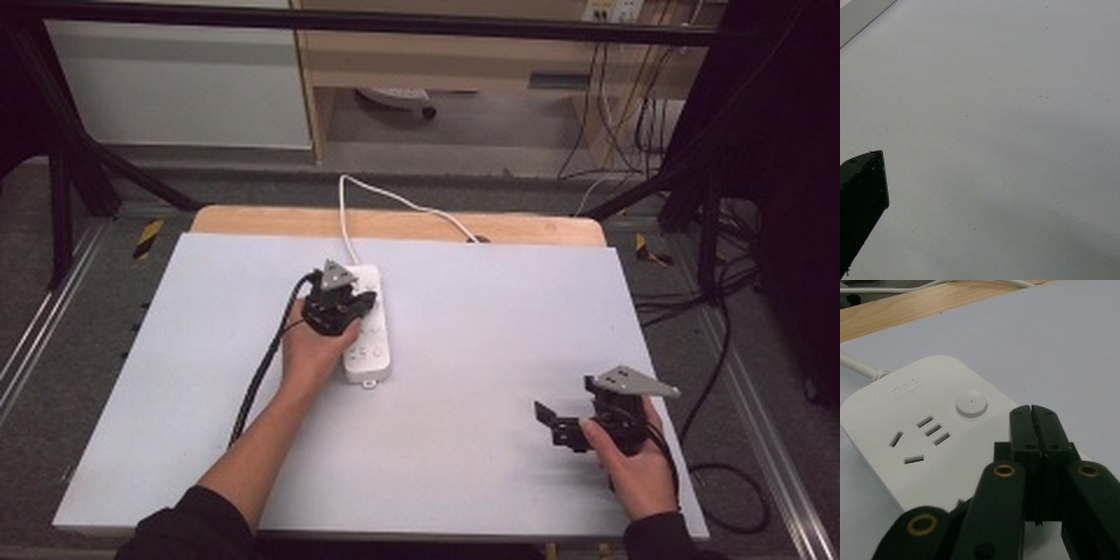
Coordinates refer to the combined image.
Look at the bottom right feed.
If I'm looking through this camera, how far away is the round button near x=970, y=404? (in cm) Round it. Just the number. 12
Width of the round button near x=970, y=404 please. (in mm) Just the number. 14
